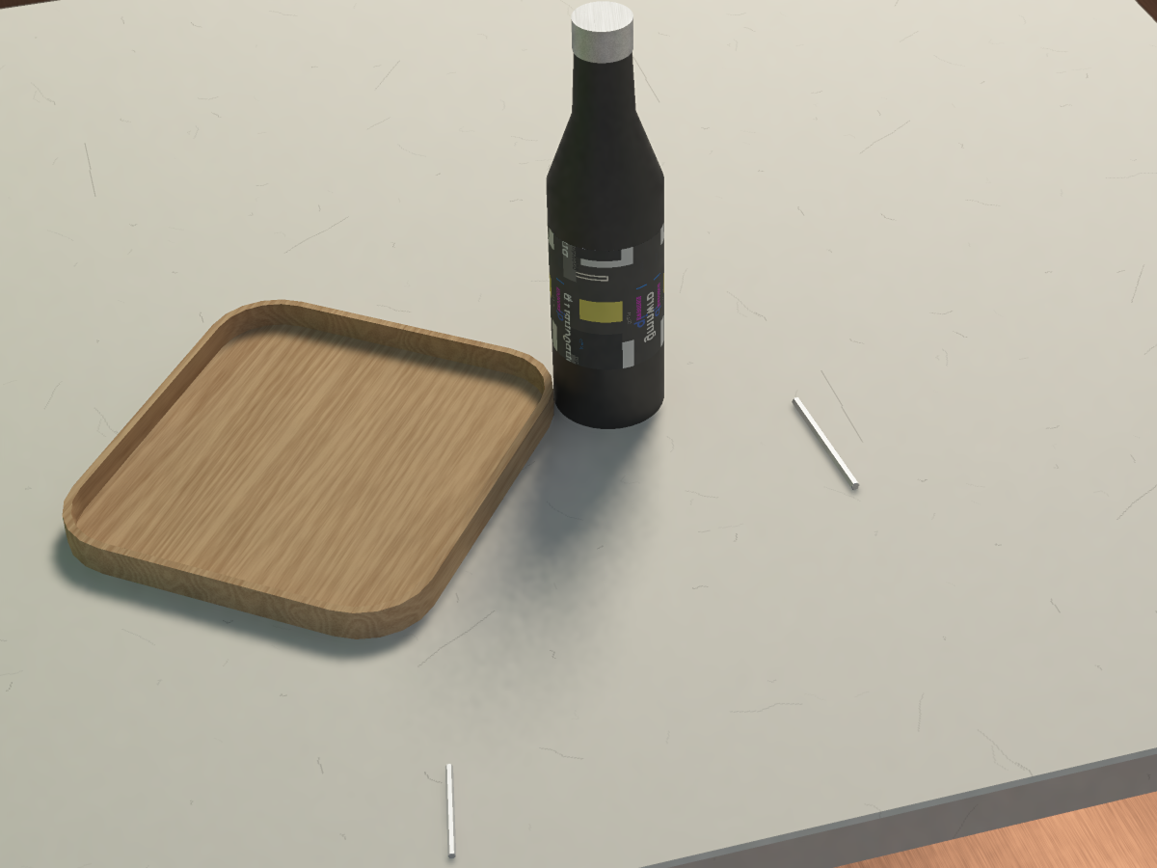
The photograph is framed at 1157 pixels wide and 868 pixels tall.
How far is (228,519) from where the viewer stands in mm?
1202

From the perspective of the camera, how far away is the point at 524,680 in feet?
3.648

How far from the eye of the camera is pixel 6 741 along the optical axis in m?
1.089

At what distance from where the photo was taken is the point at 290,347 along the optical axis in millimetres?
1315

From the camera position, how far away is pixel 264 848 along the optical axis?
1035 mm

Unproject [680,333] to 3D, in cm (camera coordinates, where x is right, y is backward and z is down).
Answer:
(5.7, -132.3, -5.7)

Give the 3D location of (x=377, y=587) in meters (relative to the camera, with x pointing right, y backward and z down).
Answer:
(-0.099, -1.160, 0.076)

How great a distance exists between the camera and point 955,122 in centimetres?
149.0

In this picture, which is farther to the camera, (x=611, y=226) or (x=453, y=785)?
(x=611, y=226)

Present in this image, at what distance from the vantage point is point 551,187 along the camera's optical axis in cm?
118.4

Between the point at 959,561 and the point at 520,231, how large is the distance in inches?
14.70

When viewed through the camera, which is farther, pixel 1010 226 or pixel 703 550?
pixel 1010 226

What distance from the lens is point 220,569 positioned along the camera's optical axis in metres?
1.173

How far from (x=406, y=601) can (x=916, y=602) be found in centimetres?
24.8

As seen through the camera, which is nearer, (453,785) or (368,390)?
(453,785)

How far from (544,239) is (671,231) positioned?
76 millimetres

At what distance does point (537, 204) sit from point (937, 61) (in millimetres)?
307
